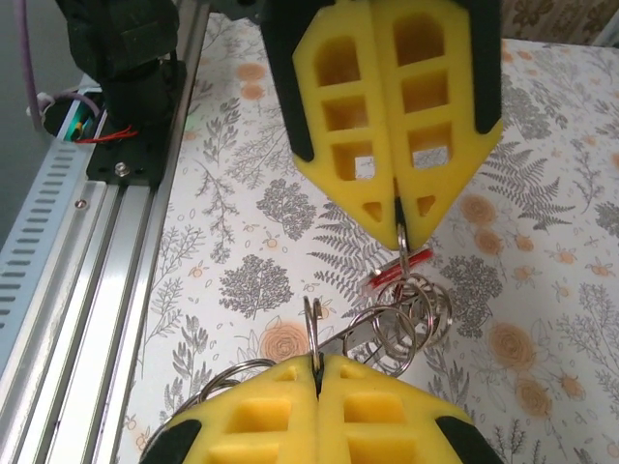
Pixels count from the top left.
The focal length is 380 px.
Work out how much farther the rail at pixel (x=87, y=290) lies from the camera than pixel (x=450, y=139) does. Use inches. Format: JSON -> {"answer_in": 9}
Estimate the camera's range to pixel (x=595, y=398). Use inches. Format: JSON -> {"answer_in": 12}
Using depth, how far is pixel (x=361, y=275) from pixel (x=450, y=139)? Use inches. Format: JSON -> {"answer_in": 10}
Please report the distance between the lens and pixel (x=29, y=382). Use inches. Format: JSON -> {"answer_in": 11}
Please verify whether the lens is less than 6.1 inches from pixel (x=66, y=240). Format: JSON -> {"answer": false}
Based on this photo, what's the distance between pixel (x=29, y=382) and the rail at pixel (x=87, y=290)? Use inches. Format: JSON -> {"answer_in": 3}
What's the range from the camera to pixel (x=361, y=275)? Use inches. Format: JSON -> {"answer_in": 14}
How far is pixel (x=345, y=447) away from pixel (x=523, y=250)? Use inches. Format: JSON -> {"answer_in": 15}
